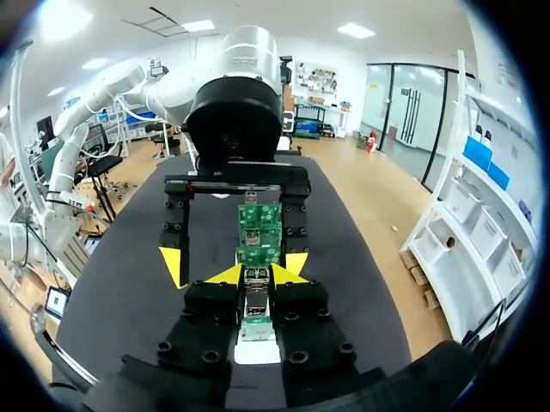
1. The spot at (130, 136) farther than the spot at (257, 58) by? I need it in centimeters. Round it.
~344 cm
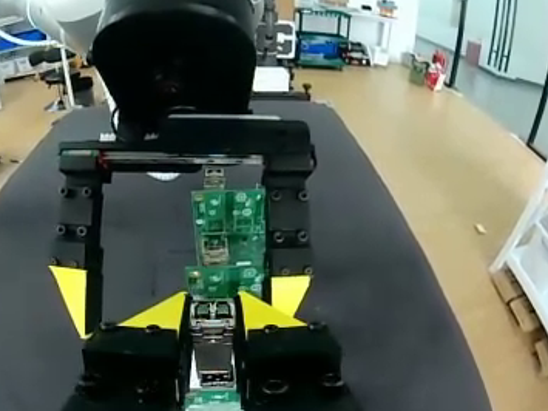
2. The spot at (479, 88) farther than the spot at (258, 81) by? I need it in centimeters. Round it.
~96 cm
